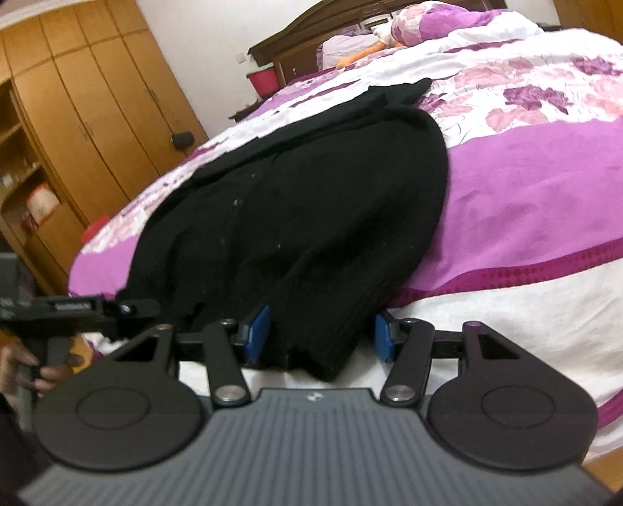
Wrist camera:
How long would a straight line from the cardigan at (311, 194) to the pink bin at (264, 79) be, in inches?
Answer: Roughly 88.6 in.
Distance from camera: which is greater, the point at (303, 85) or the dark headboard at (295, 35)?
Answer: The dark headboard at (295, 35).
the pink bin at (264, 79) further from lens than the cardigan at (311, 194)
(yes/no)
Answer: Yes.
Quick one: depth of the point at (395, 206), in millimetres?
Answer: Roughly 176 mm.
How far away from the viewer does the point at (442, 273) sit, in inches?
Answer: Roughly 5.6 in.
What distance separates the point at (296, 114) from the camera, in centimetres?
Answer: Roughly 58.6 cm.
